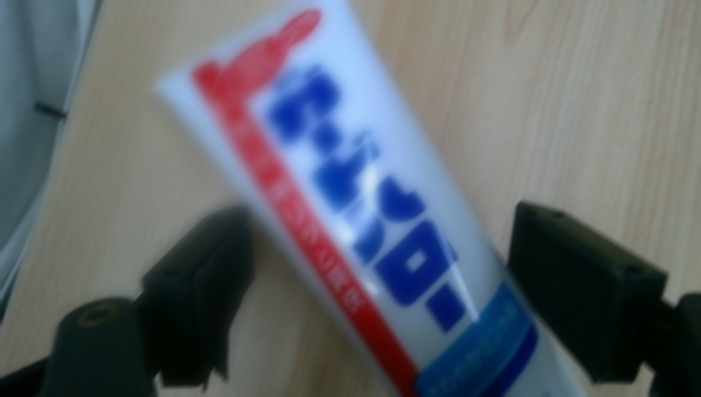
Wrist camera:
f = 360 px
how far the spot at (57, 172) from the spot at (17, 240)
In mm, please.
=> 51
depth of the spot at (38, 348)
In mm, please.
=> 104
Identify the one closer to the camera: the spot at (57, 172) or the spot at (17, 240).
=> spot at (57, 172)
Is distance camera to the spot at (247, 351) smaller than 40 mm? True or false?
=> False
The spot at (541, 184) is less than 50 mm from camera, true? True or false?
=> False
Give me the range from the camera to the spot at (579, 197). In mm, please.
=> 115
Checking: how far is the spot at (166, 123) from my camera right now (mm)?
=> 109
